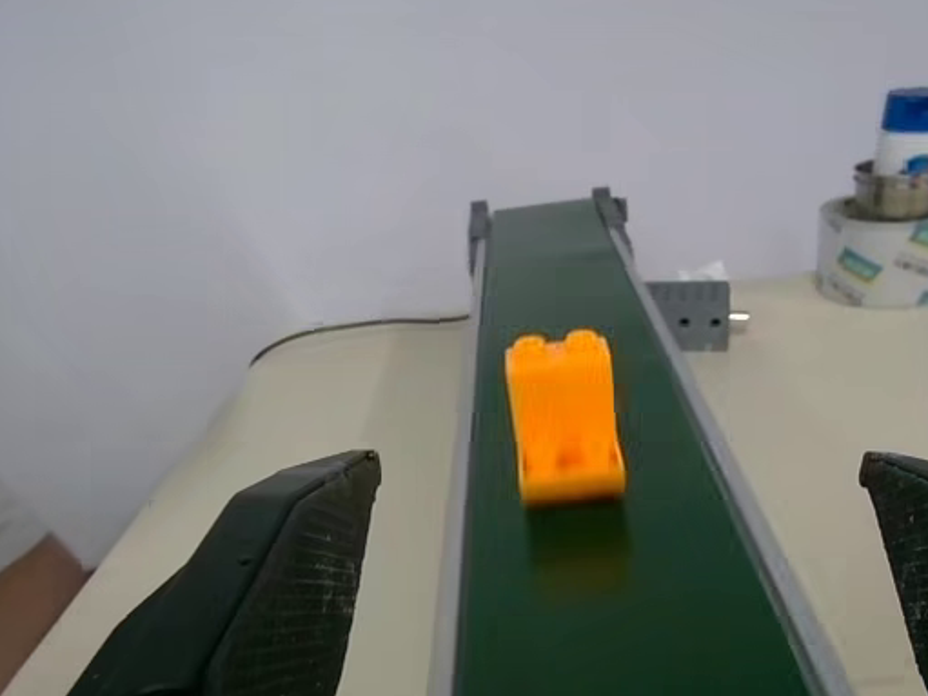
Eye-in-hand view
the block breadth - 2.9 centimeters
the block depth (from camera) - 20.5 centimeters
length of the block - 4.6 centimeters
